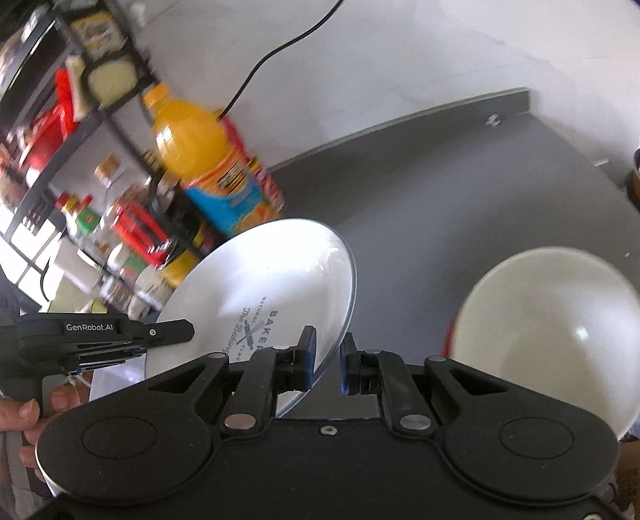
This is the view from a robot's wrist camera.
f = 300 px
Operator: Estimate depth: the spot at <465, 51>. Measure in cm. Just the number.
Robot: 36.3
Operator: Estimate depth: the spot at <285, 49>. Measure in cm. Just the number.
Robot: 35.4
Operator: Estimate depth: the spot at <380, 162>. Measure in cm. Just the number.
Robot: 48.1
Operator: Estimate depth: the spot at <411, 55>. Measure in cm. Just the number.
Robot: 37.4
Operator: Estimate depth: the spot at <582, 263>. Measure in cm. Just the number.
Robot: 16.1
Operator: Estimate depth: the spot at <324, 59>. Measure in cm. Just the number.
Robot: 37.3
